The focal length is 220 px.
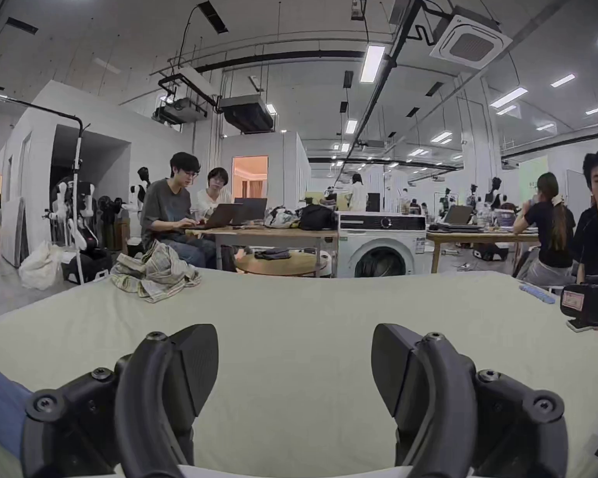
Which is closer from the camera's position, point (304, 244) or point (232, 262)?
point (304, 244)

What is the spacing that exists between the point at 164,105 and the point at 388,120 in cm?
773.2

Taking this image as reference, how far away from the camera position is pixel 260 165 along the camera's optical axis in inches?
243.56

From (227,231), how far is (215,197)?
903 mm

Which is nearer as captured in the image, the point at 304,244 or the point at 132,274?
the point at 132,274

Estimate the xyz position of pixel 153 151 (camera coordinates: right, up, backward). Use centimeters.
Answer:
(-342.1, 203.6, -418.6)

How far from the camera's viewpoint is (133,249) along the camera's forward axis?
2.973m

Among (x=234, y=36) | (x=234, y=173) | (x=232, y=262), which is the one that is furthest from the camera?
(x=234, y=173)

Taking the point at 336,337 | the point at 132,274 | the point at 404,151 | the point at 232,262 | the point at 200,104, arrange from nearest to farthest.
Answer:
the point at 336,337 < the point at 132,274 < the point at 232,262 < the point at 200,104 < the point at 404,151

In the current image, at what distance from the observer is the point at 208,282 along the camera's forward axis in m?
0.848

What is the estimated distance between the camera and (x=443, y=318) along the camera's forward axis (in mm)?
544

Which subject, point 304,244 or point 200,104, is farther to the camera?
point 200,104

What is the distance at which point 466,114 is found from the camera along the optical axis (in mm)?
4604

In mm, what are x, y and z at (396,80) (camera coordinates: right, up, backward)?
(3141, 4929, -5296)

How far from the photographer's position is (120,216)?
3444 mm

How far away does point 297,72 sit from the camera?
5.274 meters

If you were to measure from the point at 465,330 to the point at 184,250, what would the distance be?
1.547 meters

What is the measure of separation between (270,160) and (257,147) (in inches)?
22.54

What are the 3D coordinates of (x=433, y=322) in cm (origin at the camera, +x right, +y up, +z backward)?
(38.3, -24.2, -52.7)

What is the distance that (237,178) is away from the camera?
633.9 cm

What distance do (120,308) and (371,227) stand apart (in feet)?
4.247

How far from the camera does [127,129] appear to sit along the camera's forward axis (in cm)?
331.7

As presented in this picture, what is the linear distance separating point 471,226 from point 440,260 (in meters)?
2.440
